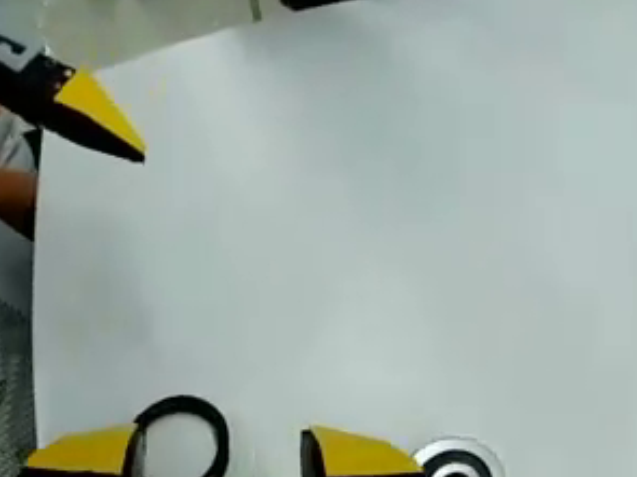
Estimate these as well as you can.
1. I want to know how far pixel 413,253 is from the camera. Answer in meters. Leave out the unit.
0.239
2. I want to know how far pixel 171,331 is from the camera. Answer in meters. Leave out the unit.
0.212
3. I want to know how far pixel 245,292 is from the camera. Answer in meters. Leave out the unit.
0.227
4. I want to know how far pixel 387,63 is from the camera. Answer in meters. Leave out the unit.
0.381
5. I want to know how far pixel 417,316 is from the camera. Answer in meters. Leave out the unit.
0.213
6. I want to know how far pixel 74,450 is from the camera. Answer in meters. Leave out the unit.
0.083
